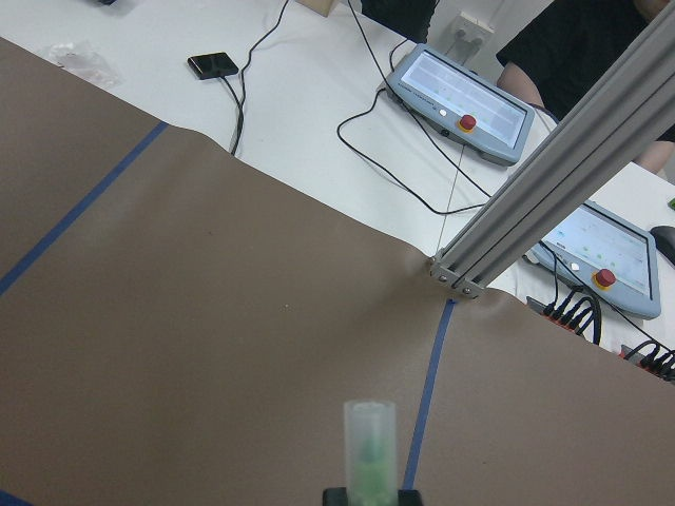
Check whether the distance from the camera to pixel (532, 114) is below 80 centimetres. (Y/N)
N

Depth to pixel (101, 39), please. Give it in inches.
The depth is 30.8 inches.

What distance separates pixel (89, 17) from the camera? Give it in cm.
Depth: 80.0 centimetres.

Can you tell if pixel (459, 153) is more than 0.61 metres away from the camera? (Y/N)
Y

